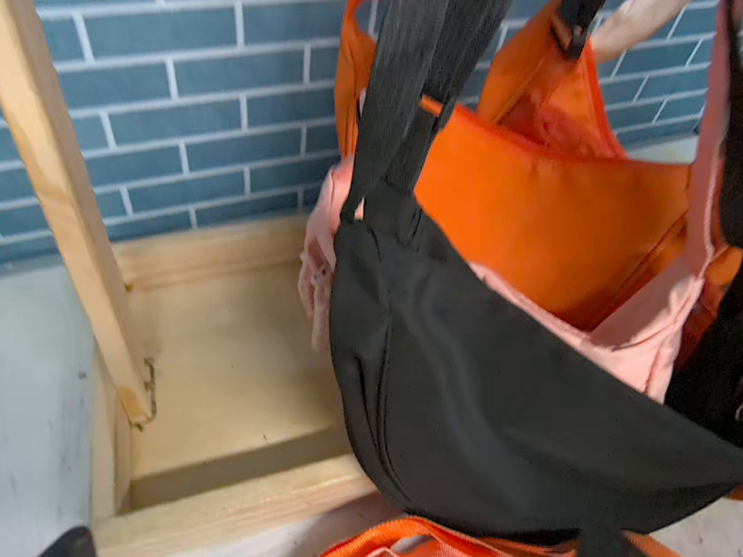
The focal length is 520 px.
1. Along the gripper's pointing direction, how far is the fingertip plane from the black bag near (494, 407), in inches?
6
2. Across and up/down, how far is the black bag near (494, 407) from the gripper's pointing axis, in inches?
right: 3, down: 5
